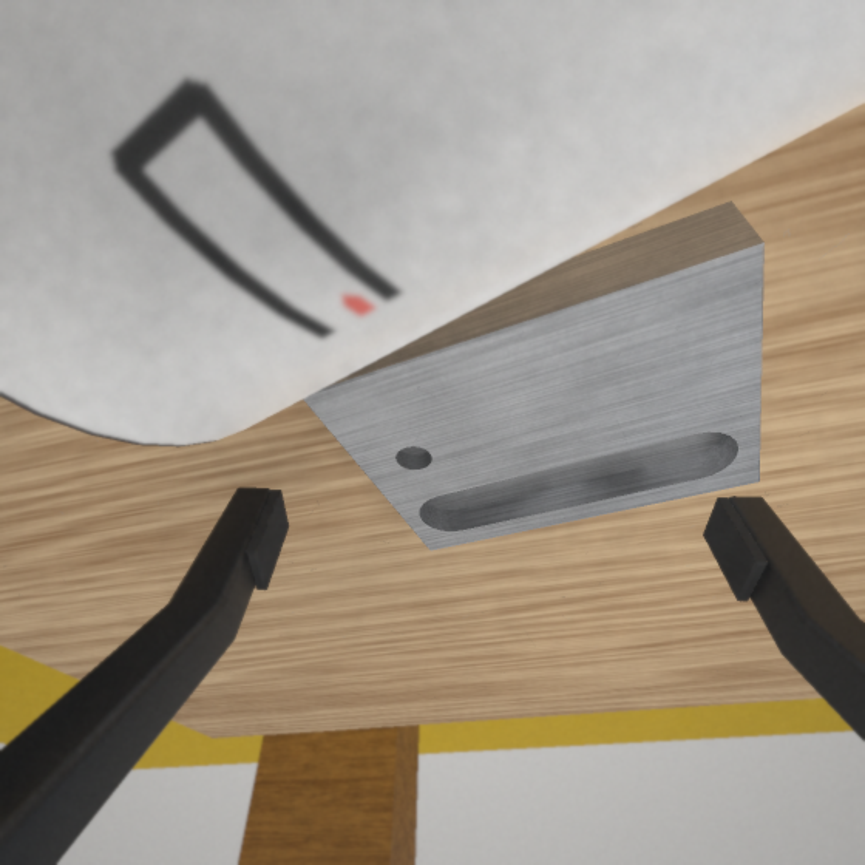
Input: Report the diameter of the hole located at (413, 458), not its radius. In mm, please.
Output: 9
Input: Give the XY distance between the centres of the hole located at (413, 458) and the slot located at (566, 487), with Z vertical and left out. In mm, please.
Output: 43
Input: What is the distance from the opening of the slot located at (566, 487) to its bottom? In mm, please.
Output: 8
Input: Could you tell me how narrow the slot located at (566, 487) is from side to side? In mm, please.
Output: 19
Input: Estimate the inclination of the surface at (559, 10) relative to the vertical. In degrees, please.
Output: 86
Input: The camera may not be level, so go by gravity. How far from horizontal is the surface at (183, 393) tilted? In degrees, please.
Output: 24
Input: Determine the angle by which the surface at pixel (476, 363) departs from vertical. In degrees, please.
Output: 90
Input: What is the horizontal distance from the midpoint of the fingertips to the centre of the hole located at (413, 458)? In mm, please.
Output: 23
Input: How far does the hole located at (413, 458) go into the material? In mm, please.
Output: 5
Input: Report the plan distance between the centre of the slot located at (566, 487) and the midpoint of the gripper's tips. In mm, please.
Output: 36
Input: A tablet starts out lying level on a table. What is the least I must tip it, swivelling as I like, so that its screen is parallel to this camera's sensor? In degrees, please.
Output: 48
